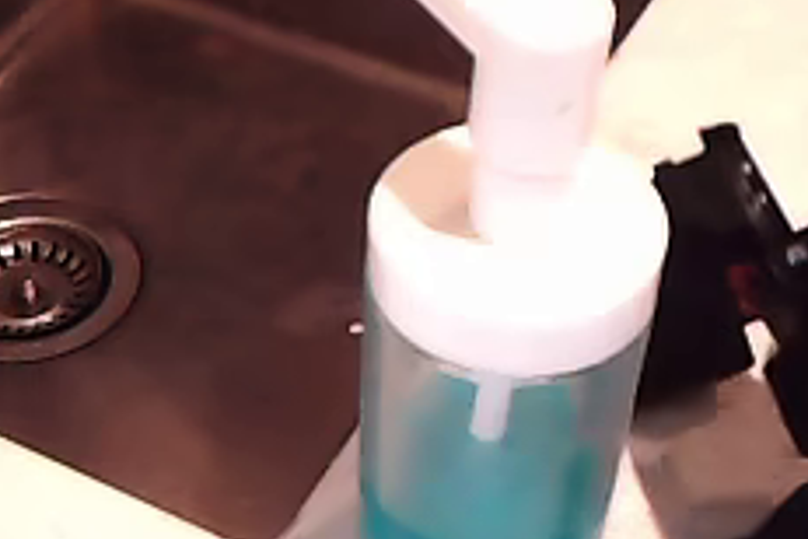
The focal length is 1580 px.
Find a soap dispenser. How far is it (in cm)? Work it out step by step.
Location: (515, 229)
Opposite edges: (367, 266), (661, 264)
Apparent size = √((661 - 367)² + (266 - 264)²) = 294 px
Real size ≈ 5.7 cm
Depth = focal length × real size / apparent size = 1580 × 5.7 / 294 = 30.6 cm
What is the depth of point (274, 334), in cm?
74.3
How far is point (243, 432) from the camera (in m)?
0.703
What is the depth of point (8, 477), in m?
0.411
